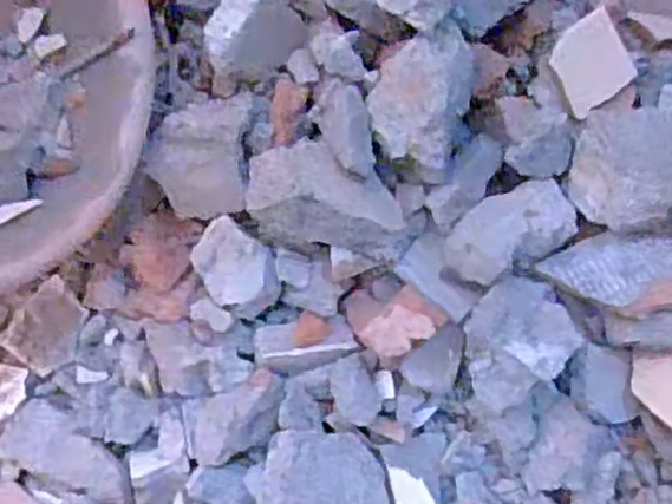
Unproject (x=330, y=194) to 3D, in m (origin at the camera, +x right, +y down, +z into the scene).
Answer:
(-0.003, -0.030, 0.433)

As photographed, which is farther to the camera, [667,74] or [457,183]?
[667,74]

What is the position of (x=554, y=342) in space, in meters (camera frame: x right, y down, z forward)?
(0.115, 0.048, 0.432)

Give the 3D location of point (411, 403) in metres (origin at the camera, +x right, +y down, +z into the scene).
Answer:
(0.043, 0.085, 0.464)

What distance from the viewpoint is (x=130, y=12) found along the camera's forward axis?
42.3cm

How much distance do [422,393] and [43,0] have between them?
0.977ft

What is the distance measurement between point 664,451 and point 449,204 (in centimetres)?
19.0

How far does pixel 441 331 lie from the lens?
45.6 cm

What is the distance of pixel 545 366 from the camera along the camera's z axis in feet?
1.399

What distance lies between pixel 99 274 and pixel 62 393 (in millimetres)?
73

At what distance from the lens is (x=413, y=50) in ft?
1.429

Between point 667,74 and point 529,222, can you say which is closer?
point 529,222

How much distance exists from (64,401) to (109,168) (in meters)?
0.146

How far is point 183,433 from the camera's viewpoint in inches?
18.40

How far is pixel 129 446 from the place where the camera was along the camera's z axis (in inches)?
18.41

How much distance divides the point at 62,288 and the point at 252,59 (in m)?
0.182

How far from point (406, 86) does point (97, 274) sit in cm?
21.4

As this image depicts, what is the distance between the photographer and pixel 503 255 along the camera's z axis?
1.439 feet

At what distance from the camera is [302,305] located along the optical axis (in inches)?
18.23

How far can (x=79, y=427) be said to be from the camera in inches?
18.63
